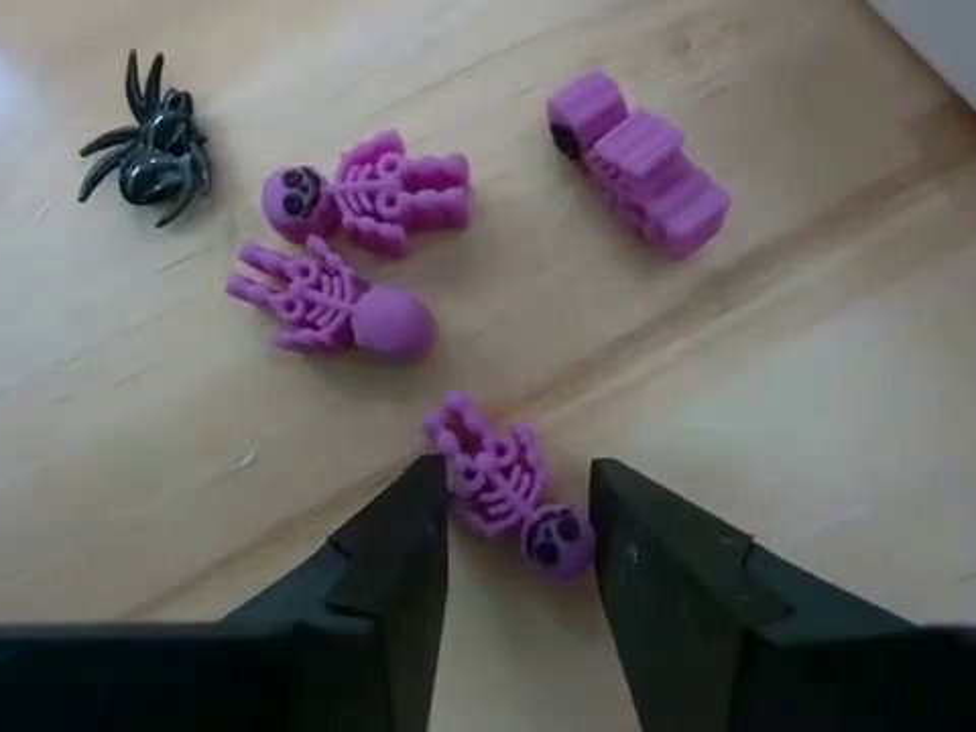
Picture this frame reflected across its vertical center line. On which side of the black spider seen at (x=151, y=151), left or right, does the purple skeleton seen at (x=497, y=472) land? -> Left
After mirroring the image left-to-right, is the black spider seen at (x=151, y=151) on the right or left side? -> Right
